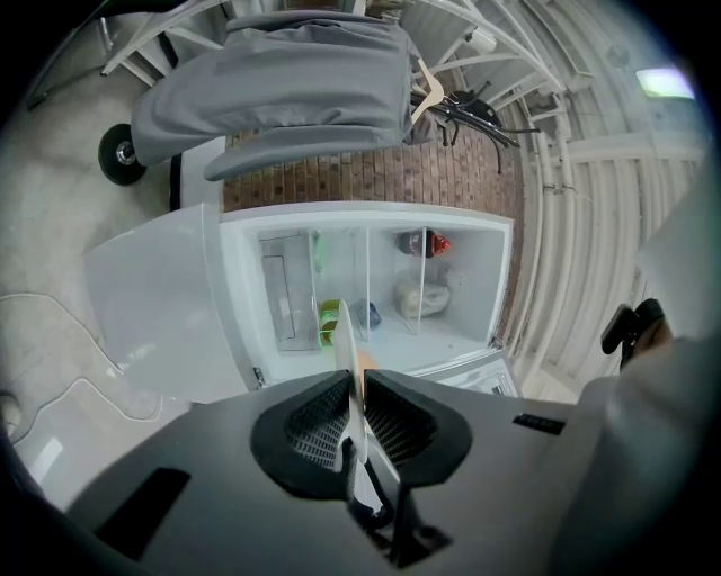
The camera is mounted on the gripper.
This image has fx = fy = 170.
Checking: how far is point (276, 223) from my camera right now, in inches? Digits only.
13.1
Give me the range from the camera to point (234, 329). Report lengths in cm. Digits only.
34.7
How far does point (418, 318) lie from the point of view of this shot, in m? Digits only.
0.620
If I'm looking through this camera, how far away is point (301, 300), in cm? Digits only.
49.4
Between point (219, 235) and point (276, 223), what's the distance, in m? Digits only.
0.133
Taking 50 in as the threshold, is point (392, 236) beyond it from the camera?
Nope.
